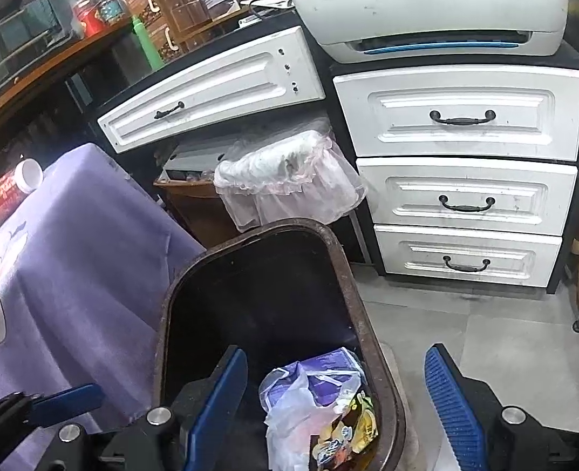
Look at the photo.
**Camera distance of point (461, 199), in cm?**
58.5 centimeters

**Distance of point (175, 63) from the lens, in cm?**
66.7 centimeters

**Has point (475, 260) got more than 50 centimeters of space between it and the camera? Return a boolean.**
true

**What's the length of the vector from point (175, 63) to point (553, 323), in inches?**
43.7 inches

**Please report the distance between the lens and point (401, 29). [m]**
0.399 meters

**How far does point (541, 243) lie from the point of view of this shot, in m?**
0.548 meters

